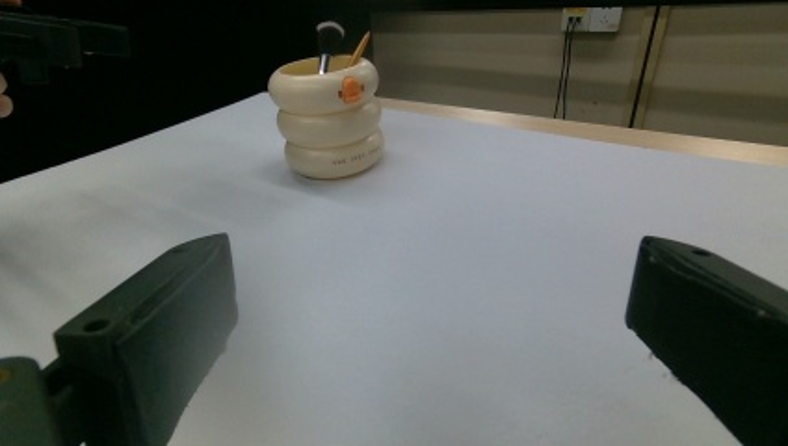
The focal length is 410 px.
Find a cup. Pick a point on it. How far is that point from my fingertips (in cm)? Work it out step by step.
Where the fingertips would meet: at (425, 245), depth ≈ 11.2 cm
Cup: at (326, 103), depth ≈ 34.4 cm
Ahead = object depth - fingertip depth = 34.4 - 11.2 = 23.2 cm
Right of the fingertips ≈ -6.6 cm
Down from the fingertips ≈ -10.8 cm
Total distance = sqrt(ahead^2 + right^2 + down^2) = sqrt(23.2^2 + (-6.6)^2 + (-10.8)^2) = 26.4 cm
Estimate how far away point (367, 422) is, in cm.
18.3
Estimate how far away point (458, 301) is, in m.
0.24
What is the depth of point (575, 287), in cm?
24.0
